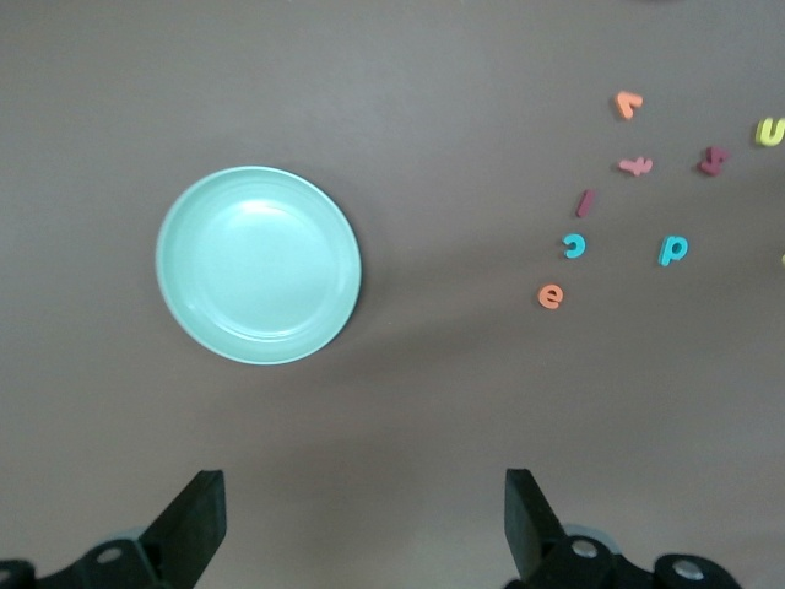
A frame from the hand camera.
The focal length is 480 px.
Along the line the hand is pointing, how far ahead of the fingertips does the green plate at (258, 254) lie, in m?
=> approx. 0.324 m
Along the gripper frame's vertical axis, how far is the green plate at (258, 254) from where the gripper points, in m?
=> up by 0.080 m
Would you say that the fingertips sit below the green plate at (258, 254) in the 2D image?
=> yes
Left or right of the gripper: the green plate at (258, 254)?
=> left
